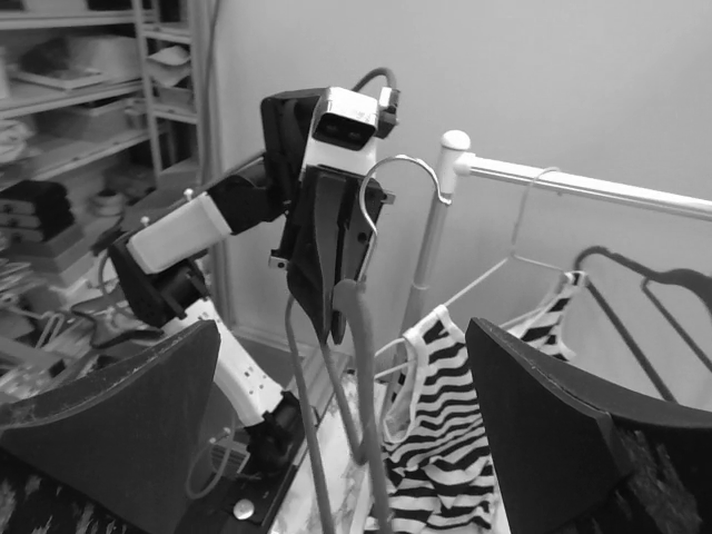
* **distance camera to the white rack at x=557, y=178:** 45 cm
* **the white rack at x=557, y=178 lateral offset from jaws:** Right: 21 cm
